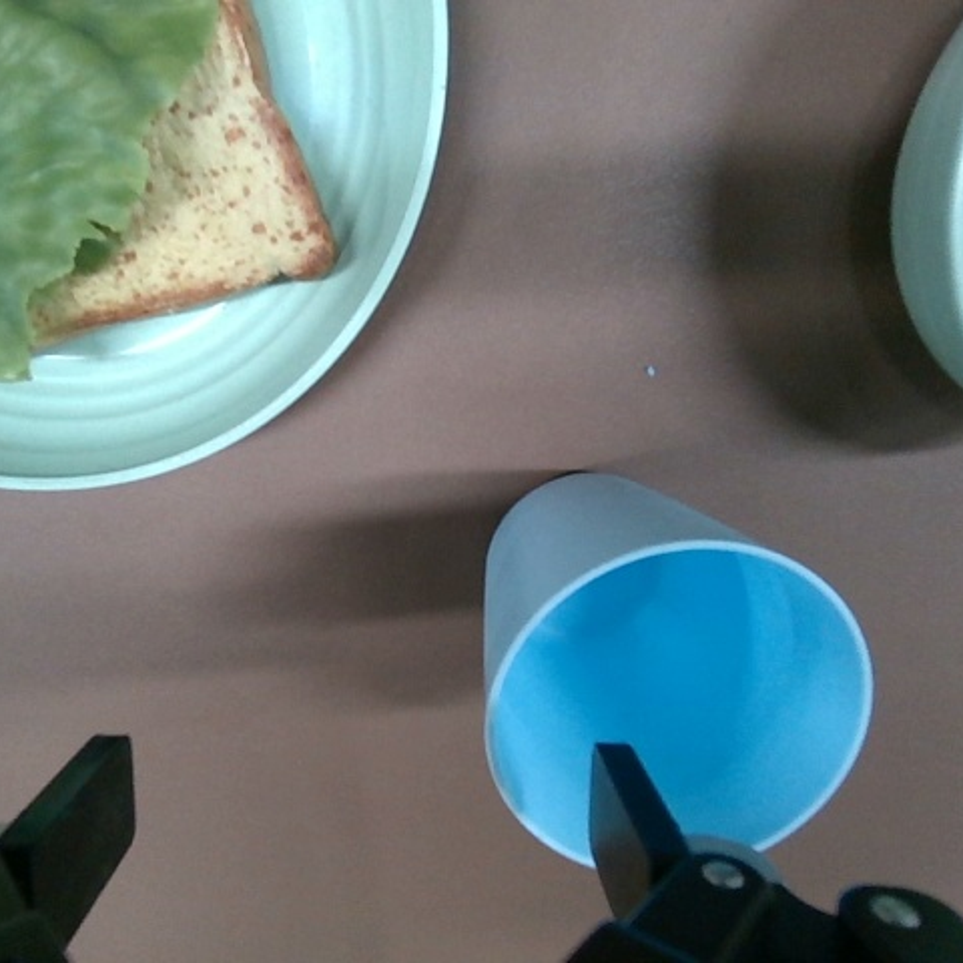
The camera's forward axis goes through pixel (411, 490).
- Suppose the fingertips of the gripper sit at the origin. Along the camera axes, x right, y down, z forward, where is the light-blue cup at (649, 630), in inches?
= (3.2, -0.8, 2.6)
